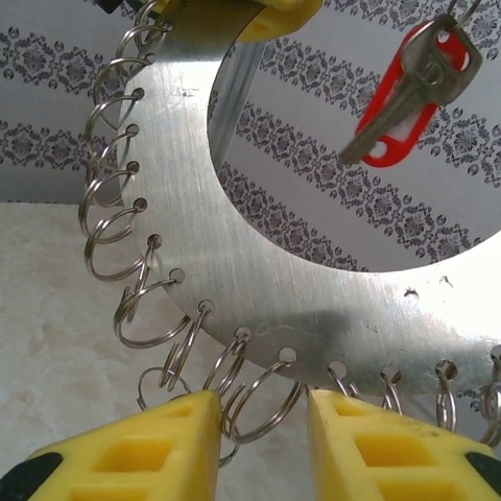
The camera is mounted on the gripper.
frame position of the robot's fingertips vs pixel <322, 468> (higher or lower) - higher
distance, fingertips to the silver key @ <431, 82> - 4.1 inches
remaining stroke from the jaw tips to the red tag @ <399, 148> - 3.0 inches
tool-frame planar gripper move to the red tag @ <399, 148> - 1.9 inches to the right / 1.7 inches up
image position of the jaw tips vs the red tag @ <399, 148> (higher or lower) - lower
